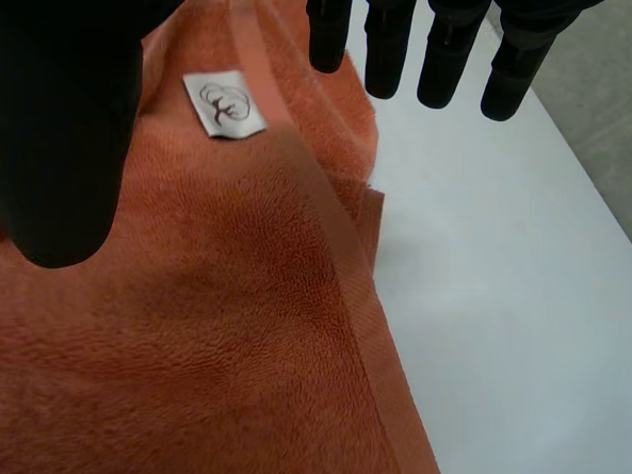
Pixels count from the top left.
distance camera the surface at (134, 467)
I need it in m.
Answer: 0.157 m.
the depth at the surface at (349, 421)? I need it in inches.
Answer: 7.7 in.
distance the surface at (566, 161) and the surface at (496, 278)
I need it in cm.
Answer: 32.6 cm.
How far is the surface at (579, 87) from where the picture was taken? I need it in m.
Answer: 0.586 m.
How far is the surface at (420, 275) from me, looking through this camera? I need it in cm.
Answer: 28.6 cm.
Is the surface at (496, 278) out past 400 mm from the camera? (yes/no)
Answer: No.
